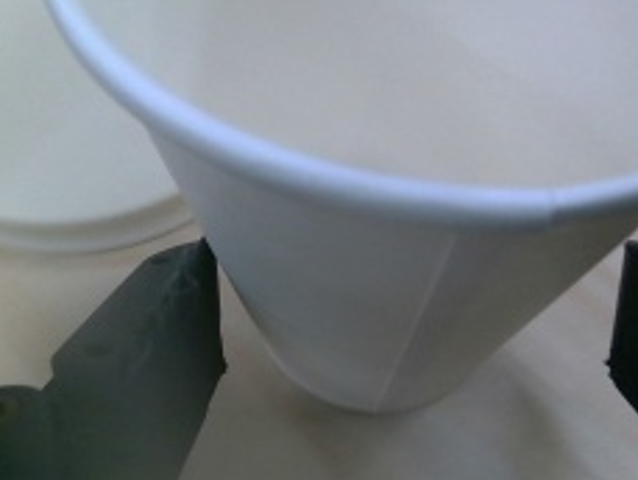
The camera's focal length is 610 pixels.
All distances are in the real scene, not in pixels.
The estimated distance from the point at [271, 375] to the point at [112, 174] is 5.9 cm.
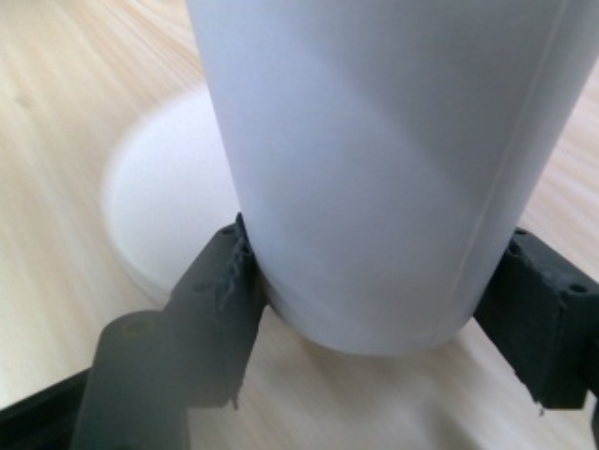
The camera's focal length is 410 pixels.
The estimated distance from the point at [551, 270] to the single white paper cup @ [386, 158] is 4.5 cm.
